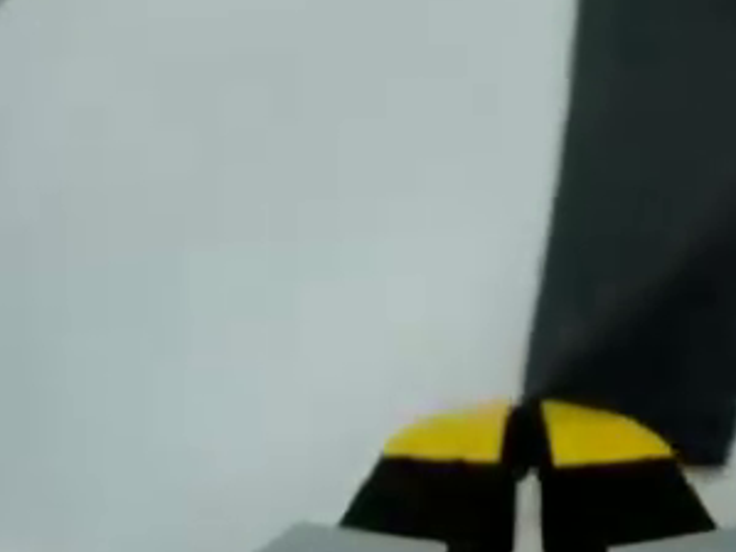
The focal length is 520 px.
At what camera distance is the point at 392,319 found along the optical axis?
0.205m

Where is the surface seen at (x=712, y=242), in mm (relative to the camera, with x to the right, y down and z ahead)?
(117, -8, 151)

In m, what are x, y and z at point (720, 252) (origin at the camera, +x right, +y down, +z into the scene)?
(0.119, -0.004, 0.150)

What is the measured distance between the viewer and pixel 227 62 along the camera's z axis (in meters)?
0.295

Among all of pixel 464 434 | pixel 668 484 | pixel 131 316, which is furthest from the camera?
pixel 131 316

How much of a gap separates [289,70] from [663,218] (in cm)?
20.3

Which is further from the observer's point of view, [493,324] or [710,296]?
[493,324]

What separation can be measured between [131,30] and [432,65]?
298 millimetres

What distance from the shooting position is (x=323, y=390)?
21.4 centimetres

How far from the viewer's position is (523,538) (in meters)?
0.166

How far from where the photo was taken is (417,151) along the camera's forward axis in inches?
8.53

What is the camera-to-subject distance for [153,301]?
276 mm

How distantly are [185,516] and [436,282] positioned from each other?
0.179m

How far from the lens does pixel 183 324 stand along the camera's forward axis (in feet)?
0.857

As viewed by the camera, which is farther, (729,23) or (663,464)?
(729,23)

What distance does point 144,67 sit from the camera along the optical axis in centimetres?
34.5

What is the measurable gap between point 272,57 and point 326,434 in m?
0.199
